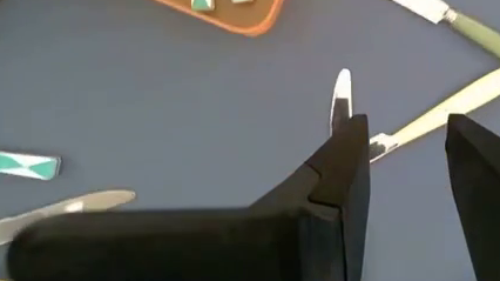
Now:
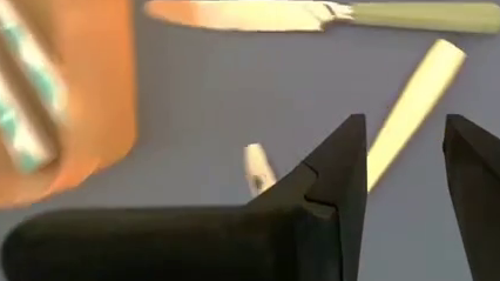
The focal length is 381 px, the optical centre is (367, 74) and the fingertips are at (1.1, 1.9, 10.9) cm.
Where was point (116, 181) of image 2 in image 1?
[246, 47]
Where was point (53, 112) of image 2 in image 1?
out of view
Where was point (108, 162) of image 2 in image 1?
[250, 31]
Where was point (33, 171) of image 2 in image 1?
[200, 11]
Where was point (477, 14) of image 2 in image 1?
out of view
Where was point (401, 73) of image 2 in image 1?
[461, 78]
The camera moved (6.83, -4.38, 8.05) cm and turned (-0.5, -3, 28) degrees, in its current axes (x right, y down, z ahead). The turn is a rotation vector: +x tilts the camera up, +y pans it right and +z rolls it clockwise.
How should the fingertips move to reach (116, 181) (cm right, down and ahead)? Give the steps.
Match in image 1: (246, 47)
Lens distortion: small
Corrected for the turn = (246, 47) rotated by (0.5, 3, -28) degrees = (268, 99)
Shift in x = 268 - 116 = 152 px
Pixels from centre = 268 - 367 = -99 px
Depth = (focal length * move right - pixels from centre * move ahead) / shift = (381 * 6.83 - (-99) * 8.05) / 152 = (2602.23 - (-796.95)) / 152 = 3399.18 / 152 = 22.4 cm
Right of the camera ≈ -14.9 cm
Down from the camera ≈ 6.4 cm
From the fingertips = (right, down, depth) - fingertips = (-14.9, 6.4, 22.4) - (1.1, 1.9, 10.9) = (-16.0, 4.5, 11.5) cm
Would the fingertips close on that exact spot? no
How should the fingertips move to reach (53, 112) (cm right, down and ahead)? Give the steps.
Match in image 1: out of view, so can't triangulate
Estimated depth ≈ 21.6 cm
Right of the camera ≈ -18.1 cm
Down from the camera ≈ 2.2 cm
From the fingertips = (right, down, depth) - fingertips = (-18.1, 2.2, 21.6) - (1.1, 1.9, 10.9) = (-19.2, 0.3, 10.7) cm
Would the fingertips close on that exact spot? no
